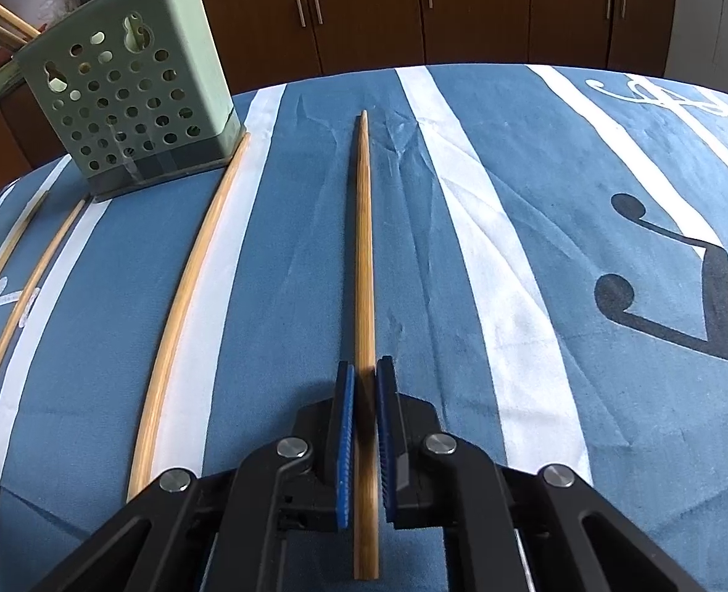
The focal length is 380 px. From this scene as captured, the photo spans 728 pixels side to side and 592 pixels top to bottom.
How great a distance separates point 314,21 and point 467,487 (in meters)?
1.379

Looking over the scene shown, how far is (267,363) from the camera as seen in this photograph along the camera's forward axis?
0.464ft

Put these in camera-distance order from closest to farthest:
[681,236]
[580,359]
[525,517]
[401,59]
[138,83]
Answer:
1. [525,517]
2. [580,359]
3. [681,236]
4. [138,83]
5. [401,59]

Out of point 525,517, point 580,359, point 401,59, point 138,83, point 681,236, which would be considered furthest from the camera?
point 401,59

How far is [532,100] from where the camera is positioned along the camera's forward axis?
0.251 meters

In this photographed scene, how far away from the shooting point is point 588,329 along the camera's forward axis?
0.130 m

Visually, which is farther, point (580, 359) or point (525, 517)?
point (580, 359)

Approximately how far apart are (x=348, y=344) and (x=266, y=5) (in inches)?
52.16

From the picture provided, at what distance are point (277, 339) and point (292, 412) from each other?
3.2 cm

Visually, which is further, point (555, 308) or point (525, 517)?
point (555, 308)

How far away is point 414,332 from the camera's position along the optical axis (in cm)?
14.2

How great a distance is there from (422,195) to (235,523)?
17.0cm

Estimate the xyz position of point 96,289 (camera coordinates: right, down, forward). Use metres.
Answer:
(-0.154, -0.002, 0.181)

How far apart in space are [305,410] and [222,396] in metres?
0.052

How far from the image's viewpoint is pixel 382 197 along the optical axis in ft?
0.630

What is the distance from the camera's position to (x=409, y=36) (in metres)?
1.103

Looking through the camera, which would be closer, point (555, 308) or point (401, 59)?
point (555, 308)

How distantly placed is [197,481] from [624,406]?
0.441ft

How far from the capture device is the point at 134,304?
170 millimetres

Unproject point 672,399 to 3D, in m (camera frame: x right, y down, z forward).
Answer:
(0.117, 0.041, 0.105)

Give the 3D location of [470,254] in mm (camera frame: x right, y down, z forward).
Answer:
(46, -18, 162)

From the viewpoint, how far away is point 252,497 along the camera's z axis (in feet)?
0.212

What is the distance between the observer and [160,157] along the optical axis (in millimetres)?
223
